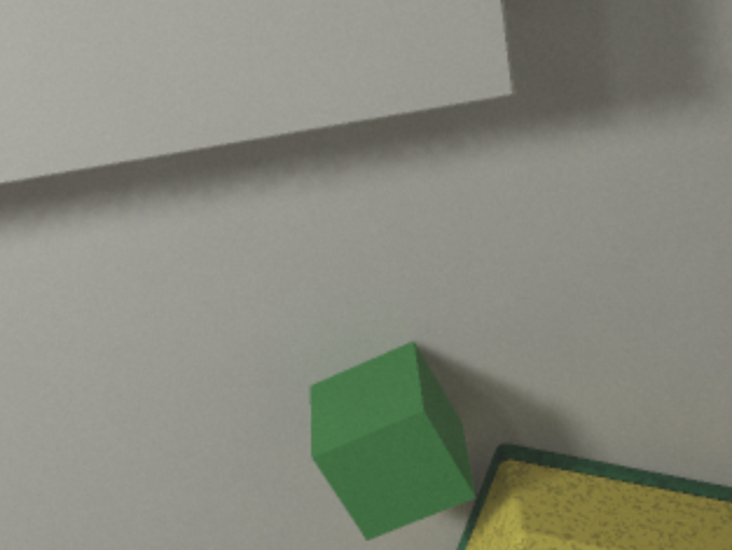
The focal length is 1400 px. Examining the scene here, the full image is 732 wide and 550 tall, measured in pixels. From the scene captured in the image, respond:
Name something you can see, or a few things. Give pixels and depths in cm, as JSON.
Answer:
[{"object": "block", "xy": [389, 441], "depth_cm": 33.5}]

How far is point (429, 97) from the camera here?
0.282m

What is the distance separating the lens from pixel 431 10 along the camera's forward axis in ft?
0.894

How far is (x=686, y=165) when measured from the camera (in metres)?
0.334

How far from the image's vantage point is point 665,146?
0.331 meters

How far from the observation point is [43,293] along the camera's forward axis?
344 mm

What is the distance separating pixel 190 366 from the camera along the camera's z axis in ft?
1.171

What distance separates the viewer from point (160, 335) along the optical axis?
352 millimetres

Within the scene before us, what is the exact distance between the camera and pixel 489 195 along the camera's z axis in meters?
0.336

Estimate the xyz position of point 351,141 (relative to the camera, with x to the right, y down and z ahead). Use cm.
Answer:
(-0.3, -3.1, 32.7)
